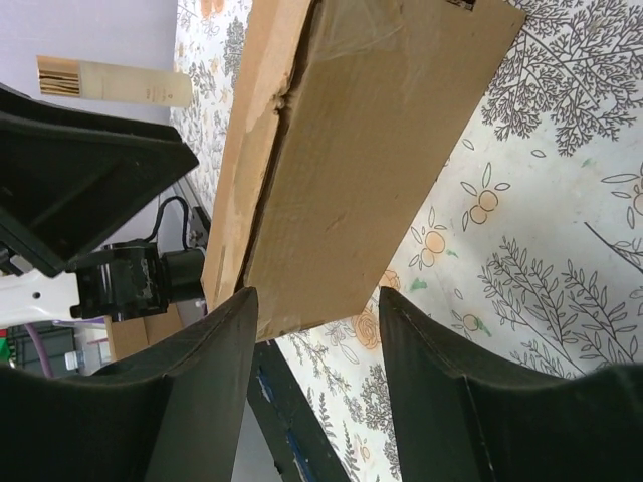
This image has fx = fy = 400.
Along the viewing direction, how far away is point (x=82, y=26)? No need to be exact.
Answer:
520 millimeters
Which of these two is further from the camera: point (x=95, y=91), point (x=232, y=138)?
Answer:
point (x=95, y=91)
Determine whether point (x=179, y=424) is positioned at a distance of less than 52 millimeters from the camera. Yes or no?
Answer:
no
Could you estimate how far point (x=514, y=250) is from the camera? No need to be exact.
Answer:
166 millimeters
